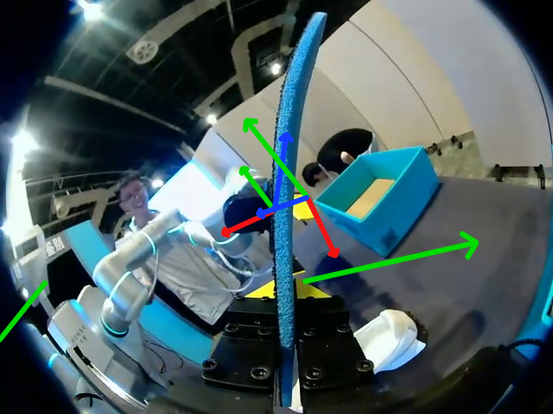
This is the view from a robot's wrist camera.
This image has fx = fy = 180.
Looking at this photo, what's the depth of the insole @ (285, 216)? 0.06 meters
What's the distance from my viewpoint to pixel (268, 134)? 1.82 meters
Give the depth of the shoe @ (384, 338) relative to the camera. 0.22 meters
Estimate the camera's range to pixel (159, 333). 1.52 meters
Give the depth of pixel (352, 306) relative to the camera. 0.39 meters
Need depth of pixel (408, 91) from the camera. 1.32 meters
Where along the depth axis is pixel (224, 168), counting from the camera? 1.87 meters
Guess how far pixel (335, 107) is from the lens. 1.87 meters
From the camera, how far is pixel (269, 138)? 1.82 meters
